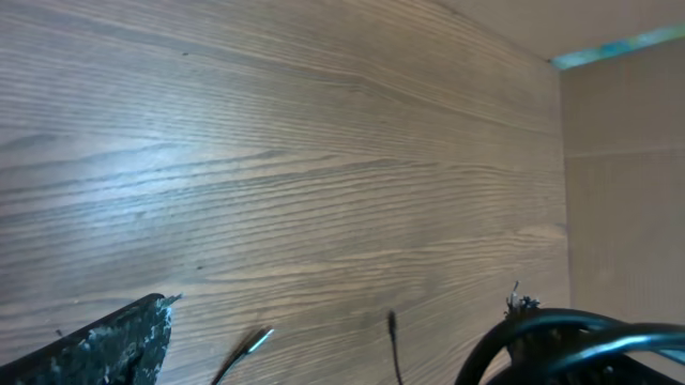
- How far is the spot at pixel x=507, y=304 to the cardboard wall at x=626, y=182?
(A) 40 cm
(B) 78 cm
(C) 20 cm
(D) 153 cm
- (A)
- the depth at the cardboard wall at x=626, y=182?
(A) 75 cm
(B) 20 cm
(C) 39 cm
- (A)
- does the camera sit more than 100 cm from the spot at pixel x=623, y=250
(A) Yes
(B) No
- (B)
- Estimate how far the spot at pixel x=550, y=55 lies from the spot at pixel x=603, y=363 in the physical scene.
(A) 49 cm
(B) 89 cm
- (B)
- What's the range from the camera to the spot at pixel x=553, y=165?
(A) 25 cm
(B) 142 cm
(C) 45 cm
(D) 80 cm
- (D)
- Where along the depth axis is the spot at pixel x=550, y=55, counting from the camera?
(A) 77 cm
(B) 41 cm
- (A)
